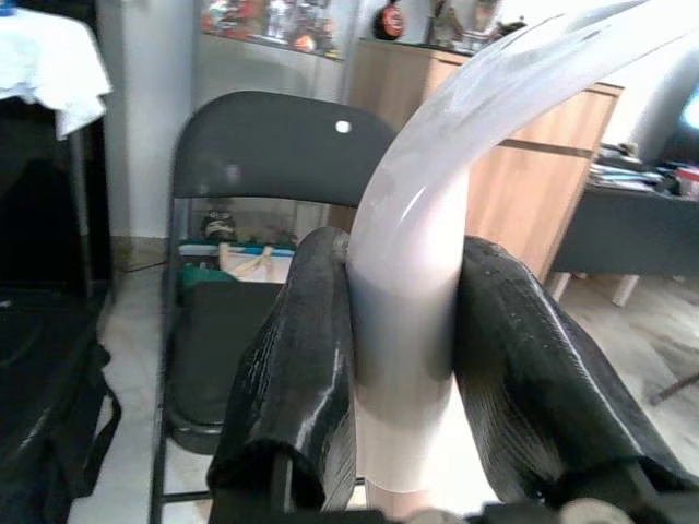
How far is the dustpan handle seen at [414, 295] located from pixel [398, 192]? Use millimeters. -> 17 millimeters
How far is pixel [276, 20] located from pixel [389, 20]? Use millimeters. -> 397 millimeters
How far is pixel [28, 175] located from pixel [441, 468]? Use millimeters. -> 1040 millimeters
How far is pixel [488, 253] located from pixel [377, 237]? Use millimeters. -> 22 millimeters
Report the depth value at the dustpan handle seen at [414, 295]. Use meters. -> 0.072 meters
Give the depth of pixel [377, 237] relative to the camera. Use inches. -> 2.7 inches
